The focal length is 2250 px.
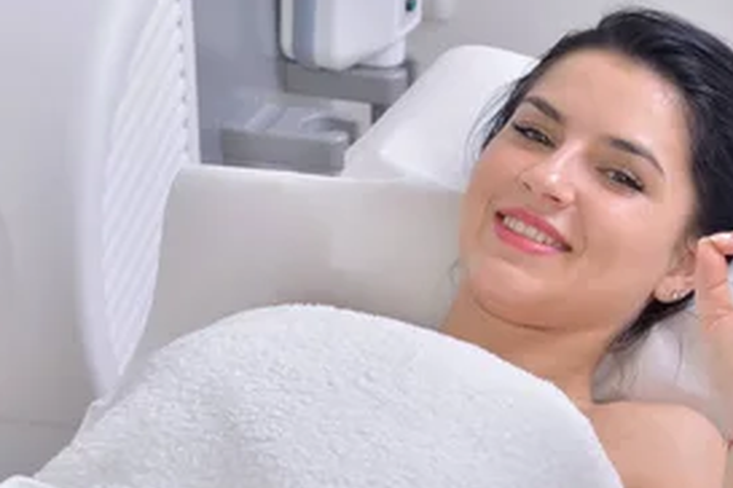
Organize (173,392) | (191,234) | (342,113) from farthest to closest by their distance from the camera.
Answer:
(342,113) > (191,234) > (173,392)

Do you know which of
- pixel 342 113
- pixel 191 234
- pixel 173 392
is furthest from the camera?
pixel 342 113

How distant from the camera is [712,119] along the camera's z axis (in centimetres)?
173

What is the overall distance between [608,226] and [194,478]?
1.20 ft

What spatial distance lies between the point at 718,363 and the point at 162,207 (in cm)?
69

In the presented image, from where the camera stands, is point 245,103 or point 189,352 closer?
point 189,352

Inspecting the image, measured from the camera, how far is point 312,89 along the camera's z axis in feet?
7.44

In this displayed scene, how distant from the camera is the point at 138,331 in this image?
6.58 feet

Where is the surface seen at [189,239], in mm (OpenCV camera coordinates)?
(-149, -3, 1889)

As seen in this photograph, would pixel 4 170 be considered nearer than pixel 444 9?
Yes

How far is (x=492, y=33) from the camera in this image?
2583 mm

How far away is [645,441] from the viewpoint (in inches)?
64.1

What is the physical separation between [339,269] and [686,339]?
0.93ft

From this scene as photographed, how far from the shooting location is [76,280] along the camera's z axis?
6.09 ft

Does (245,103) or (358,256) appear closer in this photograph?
(358,256)

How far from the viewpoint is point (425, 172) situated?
2016 mm

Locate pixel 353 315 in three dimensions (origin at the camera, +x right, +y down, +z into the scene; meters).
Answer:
(-0.01, 0.05, 1.66)

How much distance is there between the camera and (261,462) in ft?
4.99

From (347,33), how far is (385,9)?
58 millimetres

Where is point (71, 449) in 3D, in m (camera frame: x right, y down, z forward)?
(-0.21, 0.15, 1.61)

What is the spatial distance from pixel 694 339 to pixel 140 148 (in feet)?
1.68

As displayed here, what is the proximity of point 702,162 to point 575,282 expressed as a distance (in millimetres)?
141

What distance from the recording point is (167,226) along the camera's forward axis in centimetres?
190
